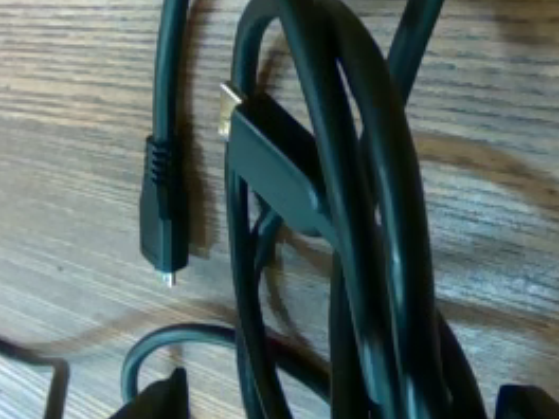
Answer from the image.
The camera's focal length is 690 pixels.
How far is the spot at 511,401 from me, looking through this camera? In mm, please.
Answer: The camera is 89 millimeters from the spot at 511,401.
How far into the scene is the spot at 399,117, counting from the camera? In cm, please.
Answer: Approximately 8.9 centimeters.
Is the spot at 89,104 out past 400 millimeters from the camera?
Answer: nope
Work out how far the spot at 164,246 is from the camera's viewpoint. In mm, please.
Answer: The depth is 198 millimeters.
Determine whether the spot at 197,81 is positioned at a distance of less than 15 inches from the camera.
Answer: yep
